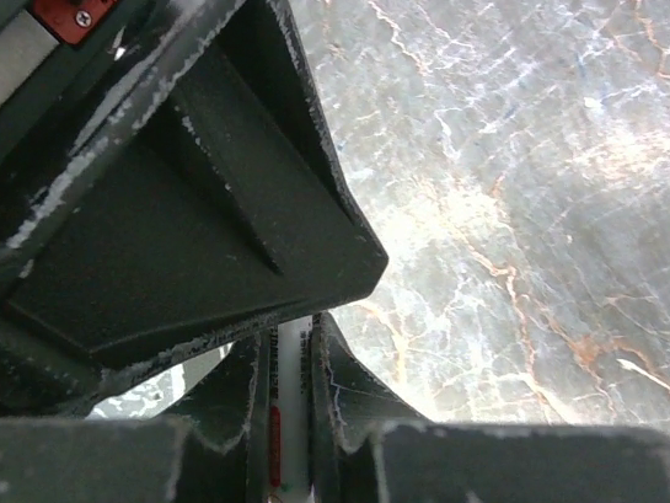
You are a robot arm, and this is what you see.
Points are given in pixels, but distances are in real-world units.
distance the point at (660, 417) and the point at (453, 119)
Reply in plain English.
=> The Euclidean distance from the point at (660, 417) to the point at (453, 119) measures 15.8 cm.
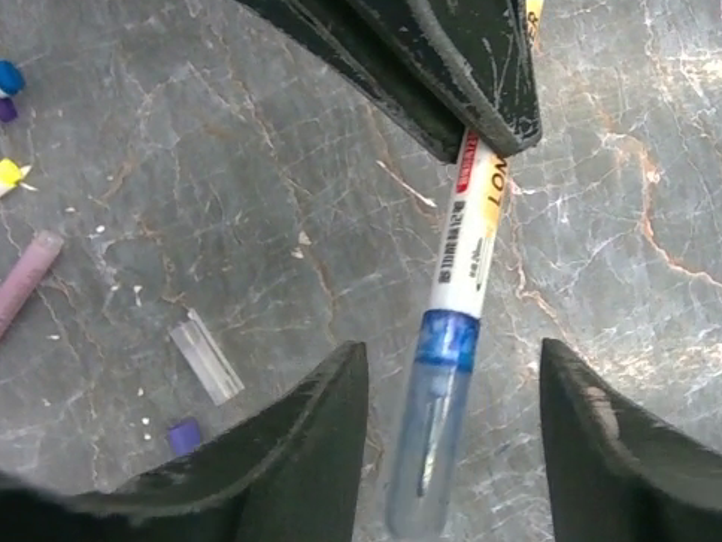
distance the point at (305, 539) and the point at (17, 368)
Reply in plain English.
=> The Euclidean distance from the point at (305, 539) to the point at (17, 368) measures 26.9 cm.
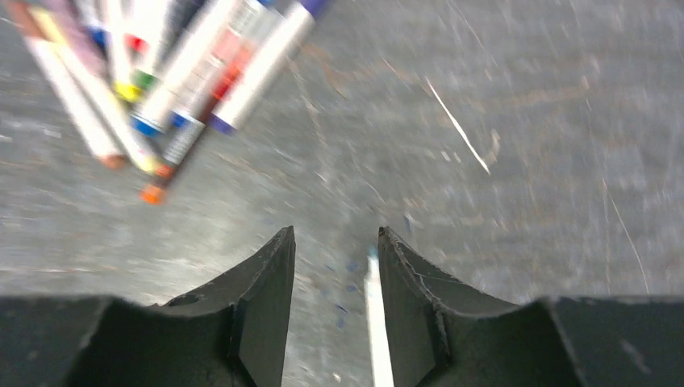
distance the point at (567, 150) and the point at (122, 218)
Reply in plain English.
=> The Euclidean distance from the point at (567, 150) to the point at (122, 218) measures 28.4 cm.
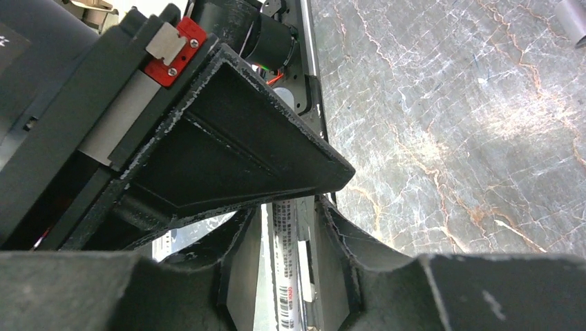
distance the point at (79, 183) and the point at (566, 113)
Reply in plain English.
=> The Euclidean distance from the point at (79, 183) to the point at (566, 113) measures 27.0 cm.
